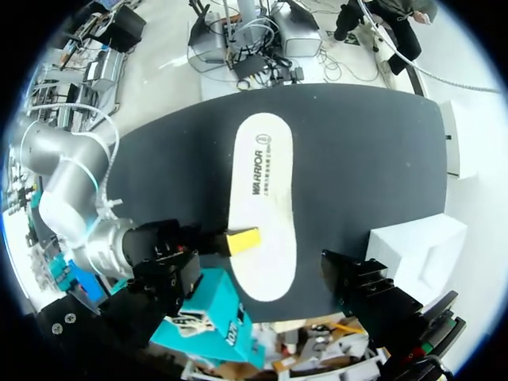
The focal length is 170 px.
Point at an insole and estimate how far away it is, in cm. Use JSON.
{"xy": [263, 199], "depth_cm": 19.0}
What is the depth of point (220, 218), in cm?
38.0
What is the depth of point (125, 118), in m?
1.049
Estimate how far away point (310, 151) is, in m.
0.331
